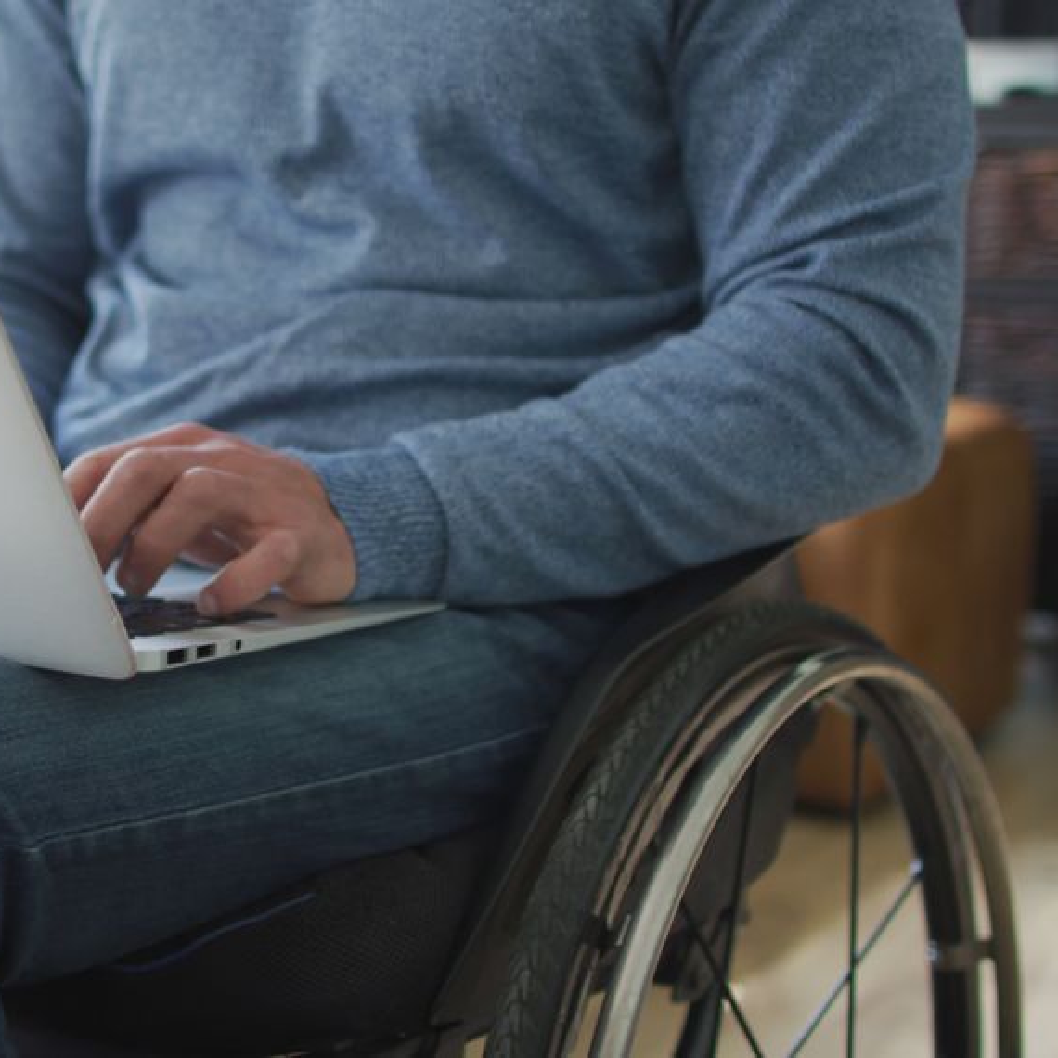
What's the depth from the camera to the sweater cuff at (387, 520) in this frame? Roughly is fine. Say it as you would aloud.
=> One hundred fifty-seven centimetres.
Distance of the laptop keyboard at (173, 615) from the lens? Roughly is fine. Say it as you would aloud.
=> One hundred fifty-five centimetres.
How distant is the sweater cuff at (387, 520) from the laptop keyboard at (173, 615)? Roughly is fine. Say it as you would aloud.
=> Twelve centimetres.
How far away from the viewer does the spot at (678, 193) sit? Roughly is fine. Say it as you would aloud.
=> One hundred seventy-three centimetres.
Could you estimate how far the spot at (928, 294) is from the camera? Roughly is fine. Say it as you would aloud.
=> One hundred sixty-one centimetres.
